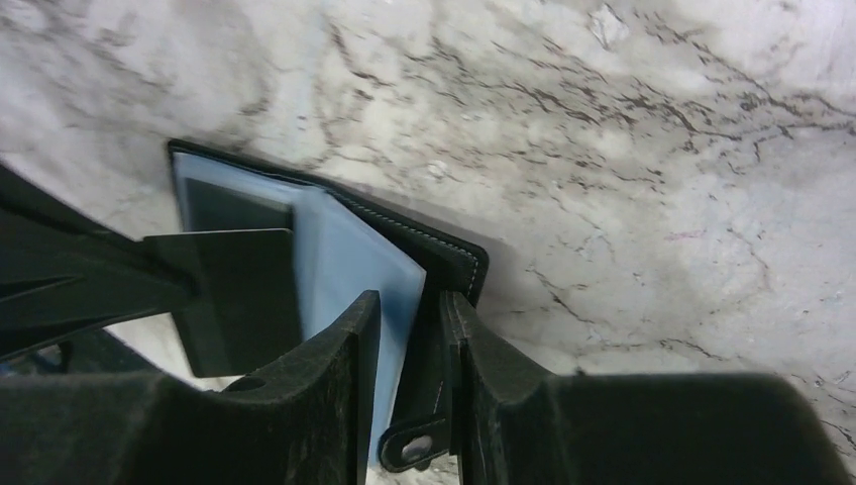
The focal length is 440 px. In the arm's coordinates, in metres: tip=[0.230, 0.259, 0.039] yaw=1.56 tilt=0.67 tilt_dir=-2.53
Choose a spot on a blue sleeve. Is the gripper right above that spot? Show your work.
Blue sleeve: pixel (348, 262)
Spot straight below the gripper: (411, 298)
Offset right in the picture ≈ -0.032 m
Offset up in the picture ≈ 0.005 m
Picture right, in the arm's axes = (cos(yaw), sin(yaw)) = (cos(1.56), sin(1.56)) = (0.011, 1.000)
Picture up, in the arm's axes = (-sin(yaw), cos(yaw)) = (-1.000, 0.011)
Move = offset right * picture right + offset up * picture up = -0.032 * (0.011, 1.000) + 0.005 * (-1.000, 0.011) = (-0.005, -0.032) m
New position = tip + move = (0.230, 0.259) + (-0.005, -0.032) = (0.225, 0.227) m
Length of the move = sqrt((-0.005)^2 + (-0.032)^2) = 0.032 m
Lined up (within 0.02 m)? 0.032 >= 0.02, so no
